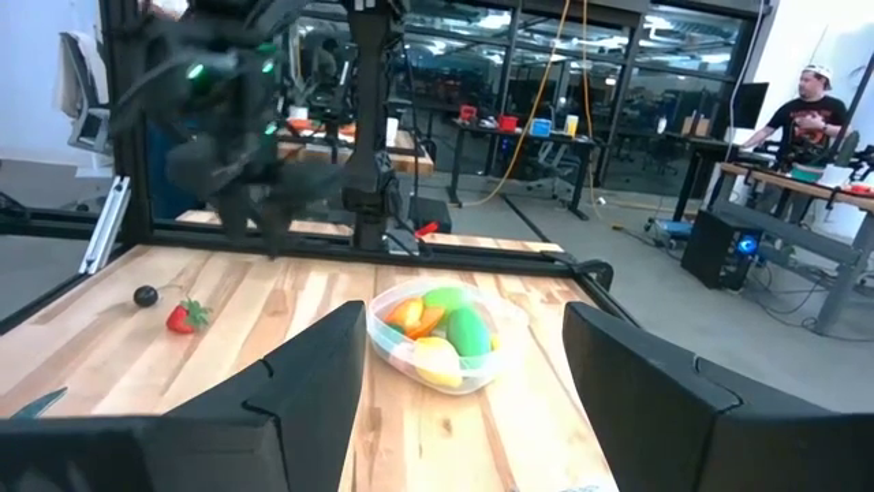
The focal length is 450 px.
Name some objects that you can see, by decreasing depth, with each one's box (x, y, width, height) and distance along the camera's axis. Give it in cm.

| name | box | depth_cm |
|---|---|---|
| office chair | [526, 142, 56, 58] | 464.3 |
| blue container | [530, 119, 22, 18] | 419.1 |
| red cup | [498, 115, 20, 18] | 413.2 |
| black monitor | [733, 83, 36, 47] | 352.7 |
| black computer tower | [681, 210, 80, 80] | 319.9 |
| office chair | [60, 33, 52, 121] | 257.8 |
| clear plastic bowl | [367, 280, 161, 115] | 55.2 |
| green toy vegetable | [423, 287, 48, 26] | 53.7 |
| black round fruit | [134, 286, 24, 22] | 51.9 |
| orange toy vegetable | [384, 298, 41, 34] | 51.1 |
| orange toy vegetable | [404, 308, 41, 32] | 50.6 |
| red strawberry | [167, 299, 42, 34] | 48.5 |
| green toy vegetable | [447, 308, 45, 61] | 47.4 |
| yellow toy fruit | [414, 338, 49, 50] | 43.5 |

